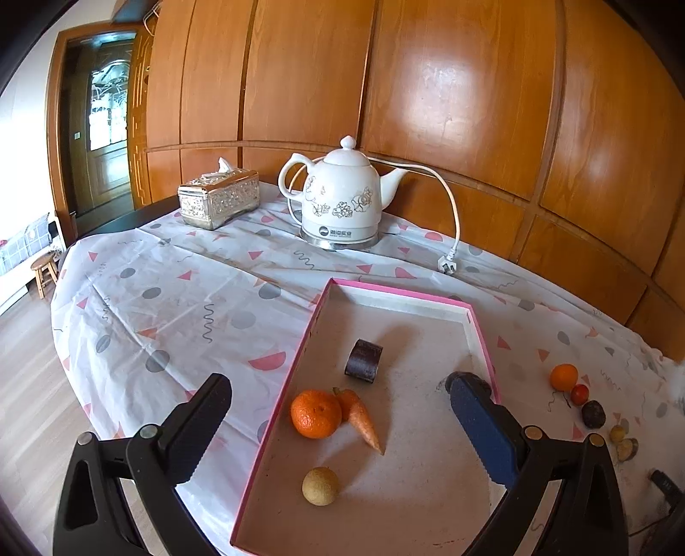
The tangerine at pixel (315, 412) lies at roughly 172 mm from the camera.
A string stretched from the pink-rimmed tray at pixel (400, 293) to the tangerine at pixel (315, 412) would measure 194 mm.
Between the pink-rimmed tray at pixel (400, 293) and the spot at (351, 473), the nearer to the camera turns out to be the spot at (351, 473).
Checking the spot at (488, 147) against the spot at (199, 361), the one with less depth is the spot at (199, 361).
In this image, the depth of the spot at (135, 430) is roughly 161 mm.
